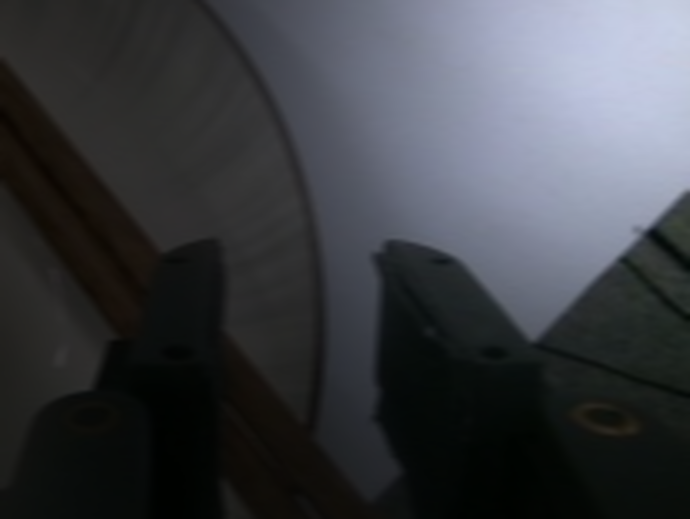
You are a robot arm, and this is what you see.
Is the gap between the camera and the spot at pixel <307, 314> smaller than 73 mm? No.
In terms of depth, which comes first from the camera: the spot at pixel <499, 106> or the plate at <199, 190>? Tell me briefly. The plate at <199, 190>.
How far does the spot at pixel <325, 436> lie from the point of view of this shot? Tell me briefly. 152 mm from the camera.
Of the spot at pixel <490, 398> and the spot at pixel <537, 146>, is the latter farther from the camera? Yes.
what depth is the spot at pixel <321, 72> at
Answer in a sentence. The spot at pixel <321, 72> sits about 170 mm away.
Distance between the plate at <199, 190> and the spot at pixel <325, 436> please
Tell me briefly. ~56 mm
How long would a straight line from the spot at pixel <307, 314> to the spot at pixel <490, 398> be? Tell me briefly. About 59 mm, straight-line.
